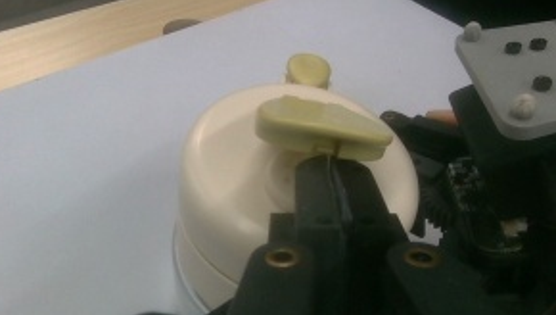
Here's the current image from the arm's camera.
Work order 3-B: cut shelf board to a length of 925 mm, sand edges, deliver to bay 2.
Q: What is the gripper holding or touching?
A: It seems to be holding the yellowish-green piece on top of a round cream-coloured object.
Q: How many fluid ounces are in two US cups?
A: 16 fluid ounces
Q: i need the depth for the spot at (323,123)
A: Around 9.8 centimetres.
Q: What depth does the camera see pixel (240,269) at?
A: 10.6 centimetres from the camera.
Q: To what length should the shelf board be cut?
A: 925 mm
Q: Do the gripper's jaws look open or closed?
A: Nearly closed
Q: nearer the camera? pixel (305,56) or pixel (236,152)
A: pixel (236,152)
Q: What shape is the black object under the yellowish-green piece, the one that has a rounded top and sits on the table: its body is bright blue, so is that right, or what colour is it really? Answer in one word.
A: Cream
